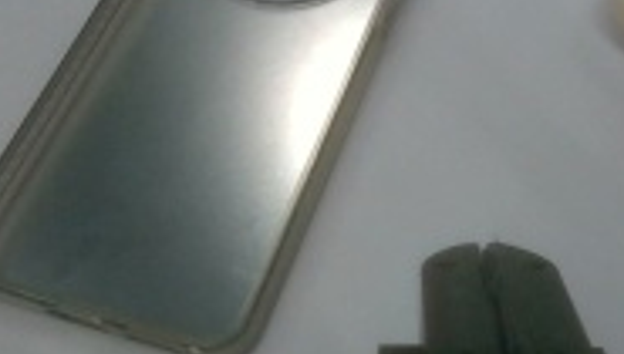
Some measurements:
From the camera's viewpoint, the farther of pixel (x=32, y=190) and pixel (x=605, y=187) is pixel (x=32, y=190).
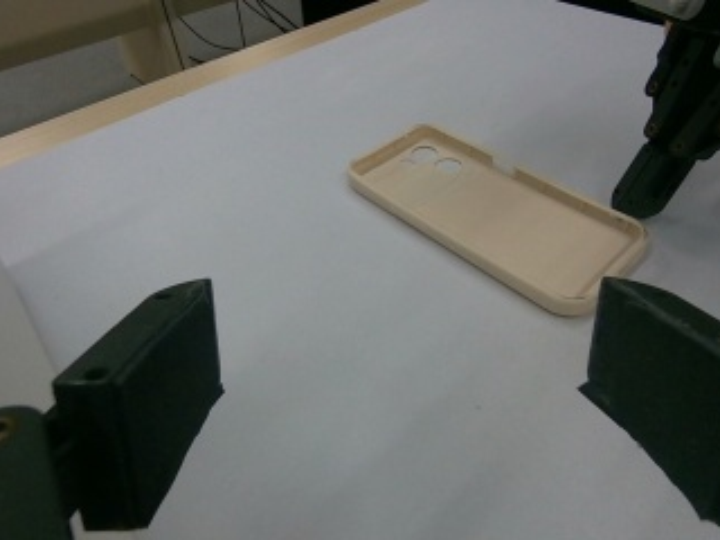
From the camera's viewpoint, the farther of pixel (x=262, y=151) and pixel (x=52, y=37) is pixel (x=52, y=37).
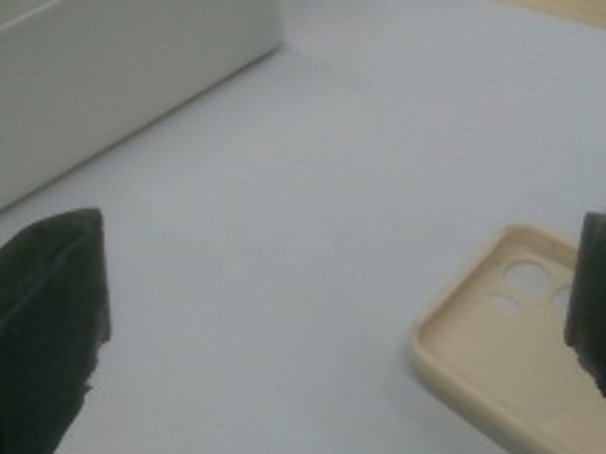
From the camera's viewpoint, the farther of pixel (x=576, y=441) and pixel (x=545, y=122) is pixel (x=545, y=122).
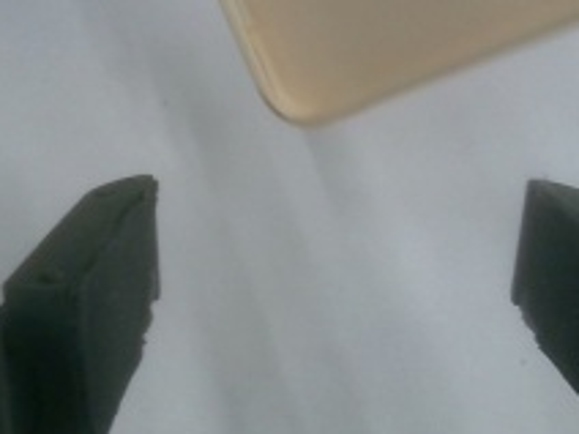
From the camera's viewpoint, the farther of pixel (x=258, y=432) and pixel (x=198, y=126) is pixel (x=198, y=126).
